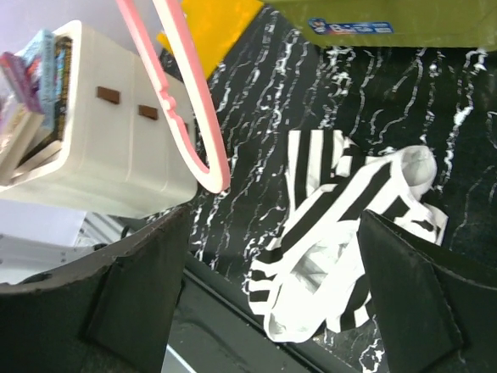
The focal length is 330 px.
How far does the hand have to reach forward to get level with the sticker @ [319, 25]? 389 mm.
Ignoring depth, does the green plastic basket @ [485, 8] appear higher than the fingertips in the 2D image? Yes.
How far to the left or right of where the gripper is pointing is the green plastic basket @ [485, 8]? Right by 223 mm.
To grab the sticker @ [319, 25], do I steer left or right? Right.
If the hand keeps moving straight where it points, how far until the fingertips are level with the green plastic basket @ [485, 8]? 270 mm.
